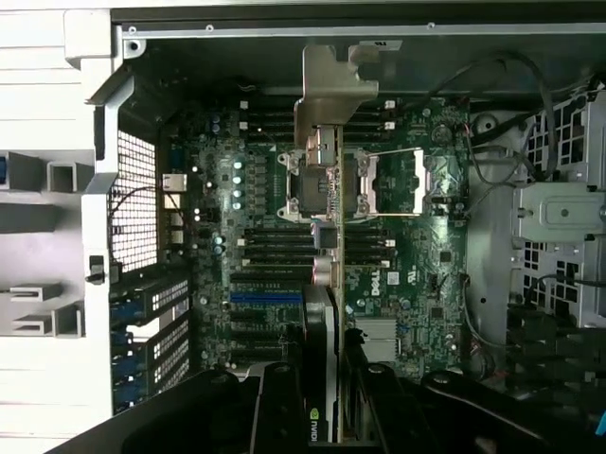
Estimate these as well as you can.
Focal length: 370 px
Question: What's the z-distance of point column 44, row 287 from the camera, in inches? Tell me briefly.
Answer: Along the camera's viewing axis, point column 44, row 287 is 15.5 in out.

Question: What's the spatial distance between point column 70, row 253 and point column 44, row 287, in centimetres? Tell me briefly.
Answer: Going straight from point column 70, row 253 to point column 44, row 287 covers 4.4 cm.

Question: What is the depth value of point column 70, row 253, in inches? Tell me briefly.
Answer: Looking through the camera, point column 70, row 253 is about 16.2 in away.

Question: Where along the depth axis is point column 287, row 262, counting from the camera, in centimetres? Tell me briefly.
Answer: The camera is separated from point column 287, row 262 by 38.7 cm.

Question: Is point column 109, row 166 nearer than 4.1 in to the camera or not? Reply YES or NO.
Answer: NO

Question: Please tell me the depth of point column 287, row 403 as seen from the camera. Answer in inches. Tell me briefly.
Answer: The camera is separated from point column 287, row 403 by 3.5 in.

